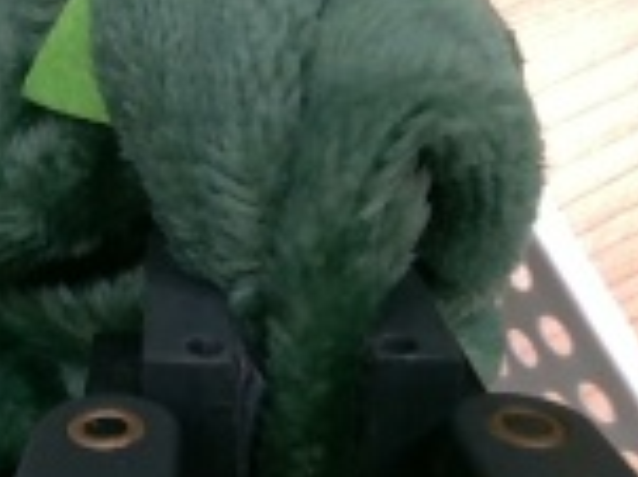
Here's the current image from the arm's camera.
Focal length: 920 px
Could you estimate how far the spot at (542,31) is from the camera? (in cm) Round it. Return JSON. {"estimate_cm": 27}
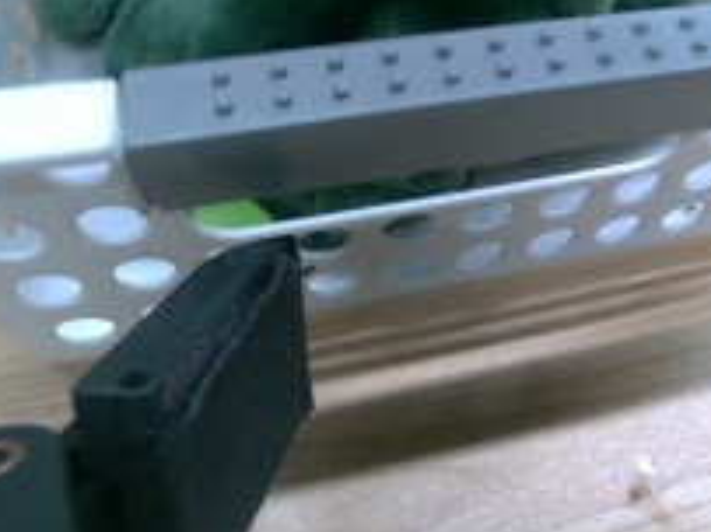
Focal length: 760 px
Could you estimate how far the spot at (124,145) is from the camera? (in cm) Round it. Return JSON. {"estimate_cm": 9}
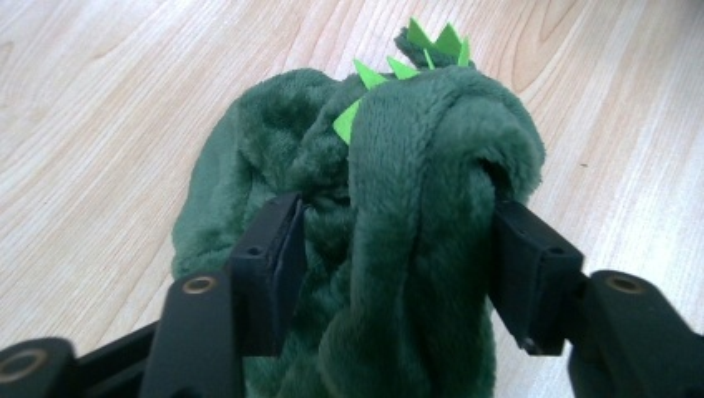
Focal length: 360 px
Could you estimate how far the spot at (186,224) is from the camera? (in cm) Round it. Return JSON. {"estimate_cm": 15}
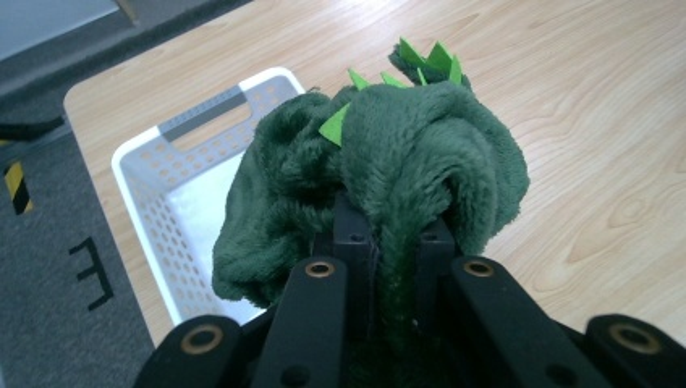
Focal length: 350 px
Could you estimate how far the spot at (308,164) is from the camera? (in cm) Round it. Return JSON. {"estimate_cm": 11}
